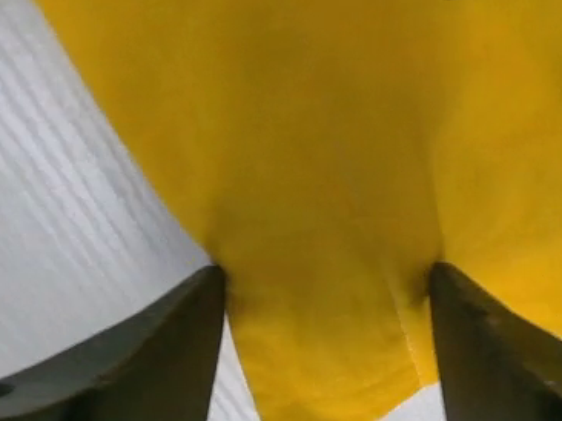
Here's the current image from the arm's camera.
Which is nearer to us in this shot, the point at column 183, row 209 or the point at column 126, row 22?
The point at column 126, row 22 is the nearer one.
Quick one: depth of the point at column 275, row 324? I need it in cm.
I'd estimate 15.0 centimetres.
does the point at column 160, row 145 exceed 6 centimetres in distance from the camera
yes
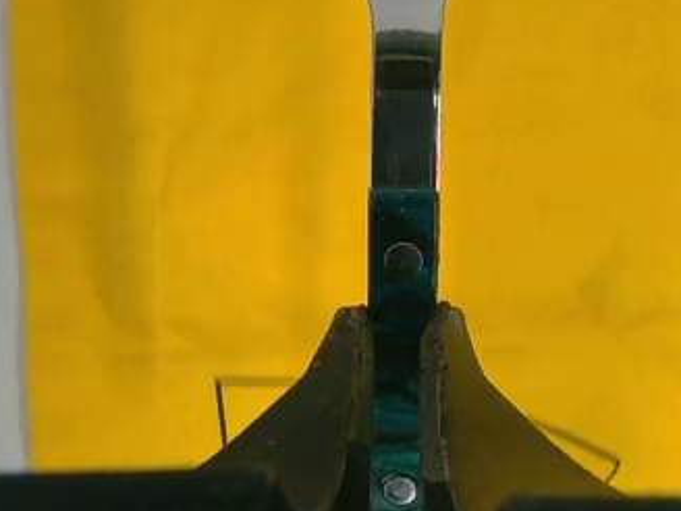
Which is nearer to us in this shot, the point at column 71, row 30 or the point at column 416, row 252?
The point at column 416, row 252 is the nearer one.
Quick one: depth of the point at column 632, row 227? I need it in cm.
I'd estimate 29.6 centimetres.
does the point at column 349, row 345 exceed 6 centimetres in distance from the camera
yes
